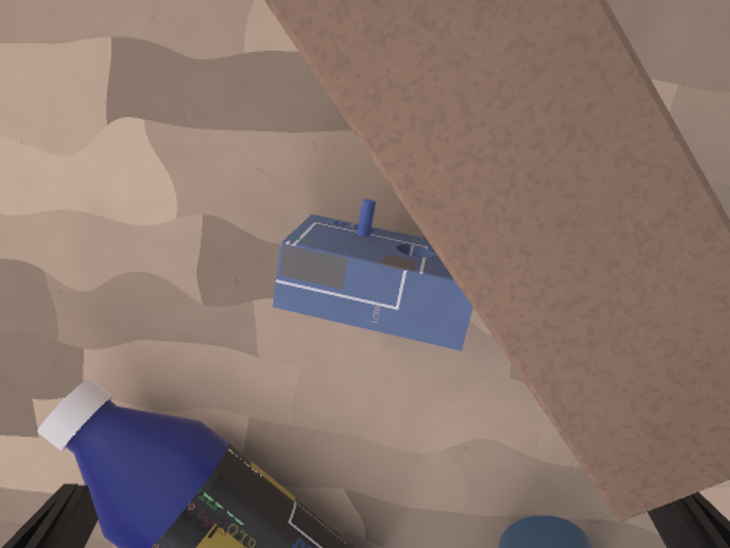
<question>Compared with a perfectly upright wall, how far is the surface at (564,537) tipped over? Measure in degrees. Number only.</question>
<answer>6</answer>
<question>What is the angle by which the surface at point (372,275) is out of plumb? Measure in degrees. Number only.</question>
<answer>90</answer>
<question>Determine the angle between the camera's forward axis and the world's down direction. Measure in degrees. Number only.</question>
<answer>21</answer>
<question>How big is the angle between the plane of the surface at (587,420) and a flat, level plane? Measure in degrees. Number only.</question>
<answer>0</answer>
